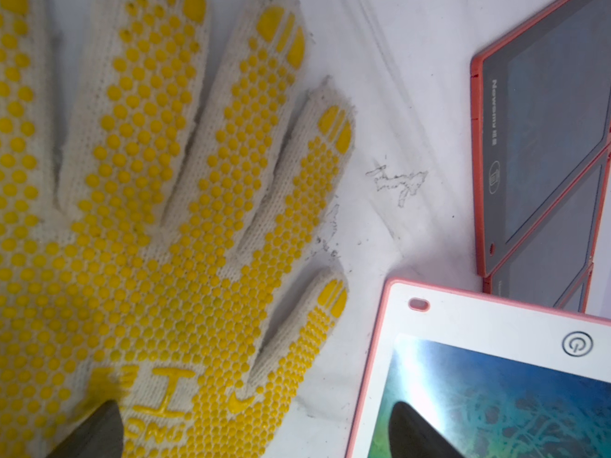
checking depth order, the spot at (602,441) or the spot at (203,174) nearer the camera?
the spot at (203,174)
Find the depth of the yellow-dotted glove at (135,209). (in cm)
8.2 cm
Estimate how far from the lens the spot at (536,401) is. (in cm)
17.0 cm
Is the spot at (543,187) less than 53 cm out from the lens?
yes
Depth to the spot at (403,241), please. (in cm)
18.0 cm
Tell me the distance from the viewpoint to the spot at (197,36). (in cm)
8.5 cm
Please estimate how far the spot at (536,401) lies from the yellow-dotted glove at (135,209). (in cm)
20.4 cm
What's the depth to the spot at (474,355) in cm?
17.3 cm
